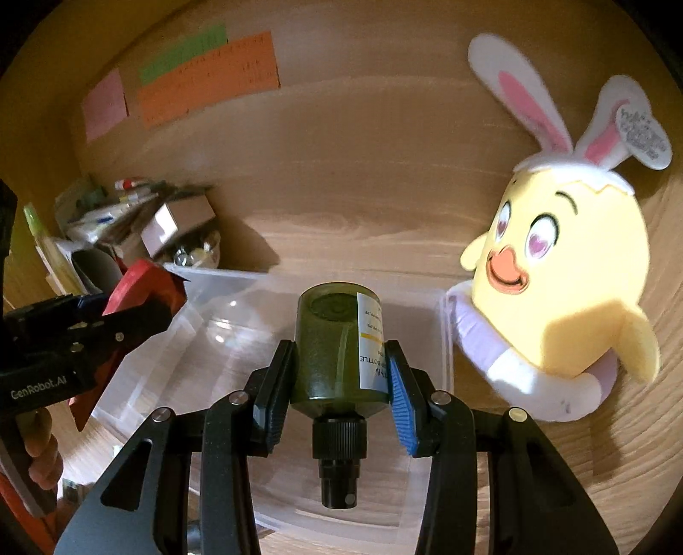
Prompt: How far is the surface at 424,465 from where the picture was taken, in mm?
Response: 149 millimetres

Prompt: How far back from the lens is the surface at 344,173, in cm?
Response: 24.0 centimetres

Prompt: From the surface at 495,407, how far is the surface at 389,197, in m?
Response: 0.216 metres

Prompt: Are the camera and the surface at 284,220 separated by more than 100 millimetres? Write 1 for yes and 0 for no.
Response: 1

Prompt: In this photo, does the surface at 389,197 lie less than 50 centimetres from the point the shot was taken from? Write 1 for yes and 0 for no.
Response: 1

